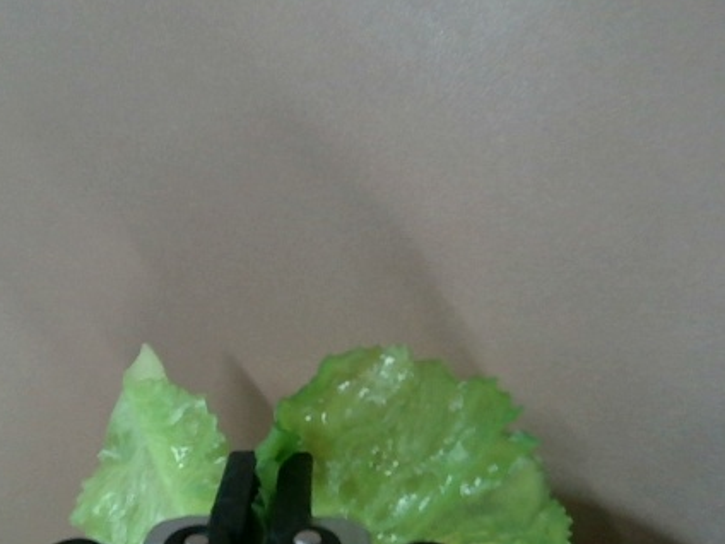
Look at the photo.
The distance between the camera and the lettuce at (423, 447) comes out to 7 in.
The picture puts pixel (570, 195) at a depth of 9 in.
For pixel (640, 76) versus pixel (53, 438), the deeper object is pixel (53, 438).
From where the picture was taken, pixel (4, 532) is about 12 in away.
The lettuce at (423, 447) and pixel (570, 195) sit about 4 in from each other.
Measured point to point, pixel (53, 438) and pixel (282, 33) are 8 in apart.
